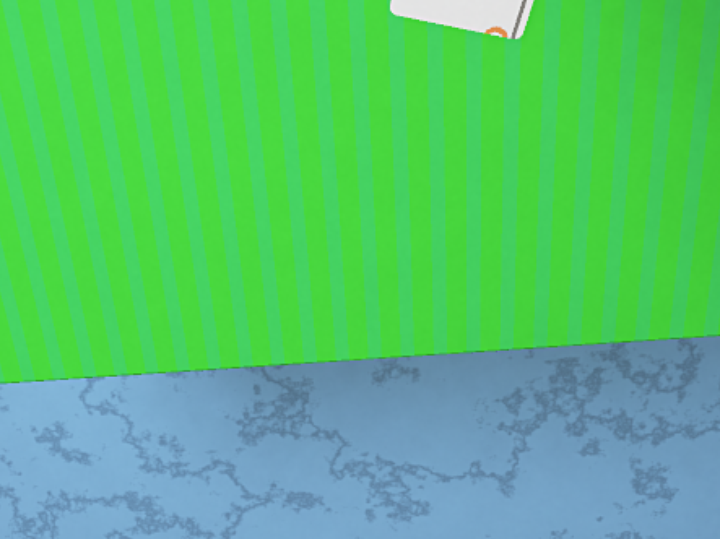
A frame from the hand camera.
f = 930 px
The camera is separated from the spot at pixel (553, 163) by 16 inches.
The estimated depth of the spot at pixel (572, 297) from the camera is 17 inches.
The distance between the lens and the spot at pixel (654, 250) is 17 inches.
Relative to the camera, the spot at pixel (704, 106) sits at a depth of 16 inches.
